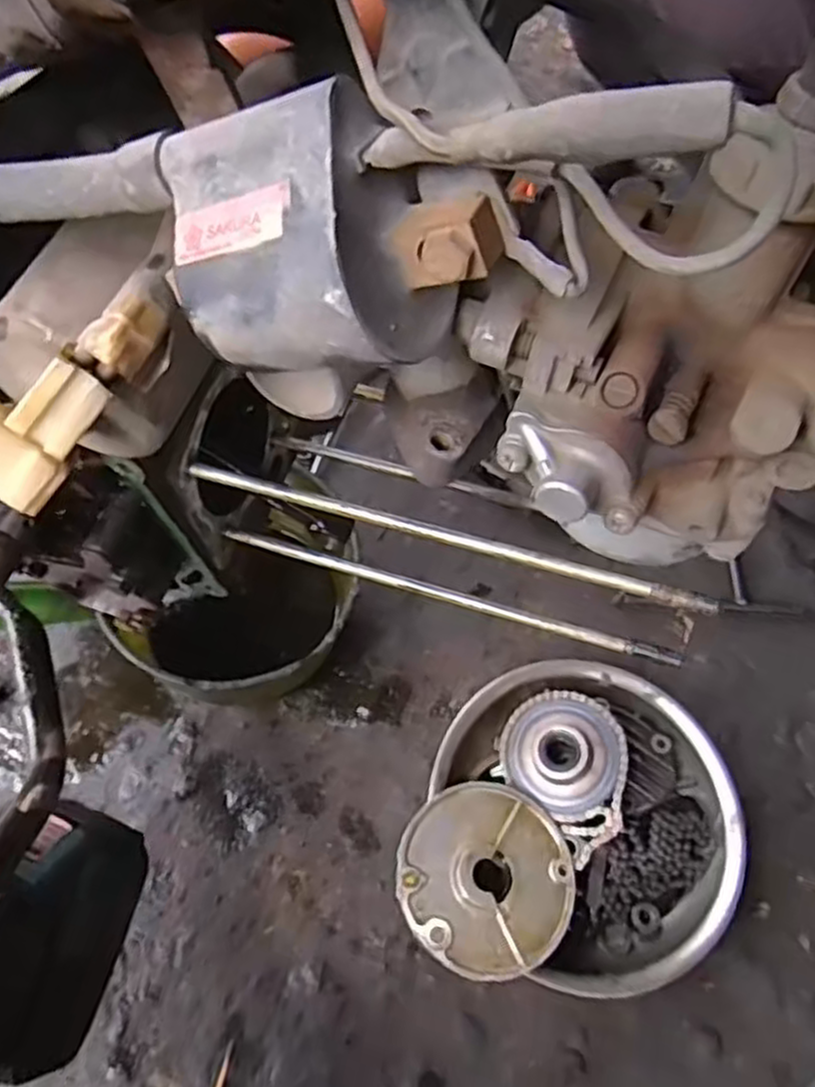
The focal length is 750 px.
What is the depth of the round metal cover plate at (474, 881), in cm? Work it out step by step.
Edge pixels: (483, 781), (483, 982)
Actual size ≈ 12.9 cm
Size in the image = 982 − 781 = 201 px
Depth = focal length × actual size / size in the image = 750 × 12.9 / 201 = 48.1 cm
